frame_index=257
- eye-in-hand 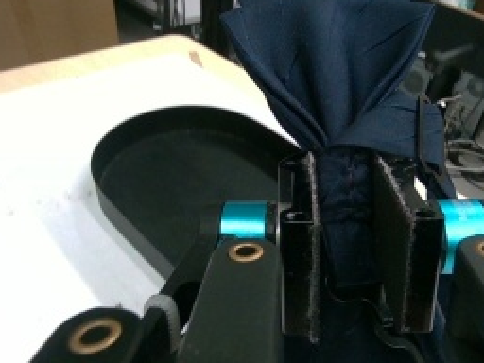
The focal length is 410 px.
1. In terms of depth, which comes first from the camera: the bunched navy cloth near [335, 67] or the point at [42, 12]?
bunched navy cloth near [335, 67]
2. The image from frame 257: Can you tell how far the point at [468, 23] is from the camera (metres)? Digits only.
0.174
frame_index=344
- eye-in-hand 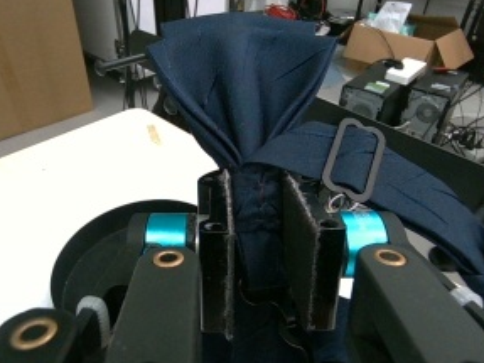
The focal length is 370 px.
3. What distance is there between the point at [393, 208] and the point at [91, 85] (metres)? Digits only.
2.263
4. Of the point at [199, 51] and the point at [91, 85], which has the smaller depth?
point at [199, 51]
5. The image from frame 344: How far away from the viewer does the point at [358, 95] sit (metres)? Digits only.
1.416
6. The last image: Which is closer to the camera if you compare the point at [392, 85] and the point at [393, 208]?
point at [393, 208]
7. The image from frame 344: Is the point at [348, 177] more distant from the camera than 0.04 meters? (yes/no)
yes
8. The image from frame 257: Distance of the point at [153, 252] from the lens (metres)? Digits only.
0.278
